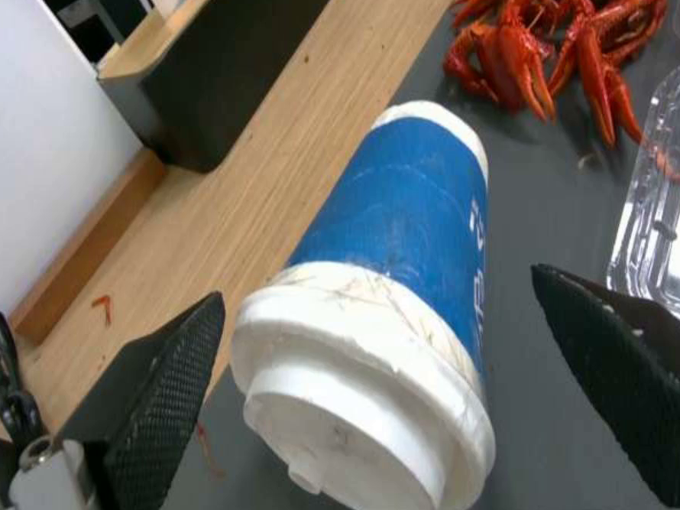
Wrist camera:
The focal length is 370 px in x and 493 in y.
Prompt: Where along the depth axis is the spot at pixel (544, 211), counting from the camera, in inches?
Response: Approximately 8 in.

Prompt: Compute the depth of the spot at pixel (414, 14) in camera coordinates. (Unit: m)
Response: Roughly 0.33 m from the viewpoint.

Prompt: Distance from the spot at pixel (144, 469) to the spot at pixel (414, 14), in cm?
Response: About 34 cm apart.

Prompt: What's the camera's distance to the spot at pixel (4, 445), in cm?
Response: The spot at pixel (4, 445) sits about 26 cm away.

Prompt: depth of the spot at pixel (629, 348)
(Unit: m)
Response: Approximately 0.08 m.

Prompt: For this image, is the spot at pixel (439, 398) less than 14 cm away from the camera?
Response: Yes

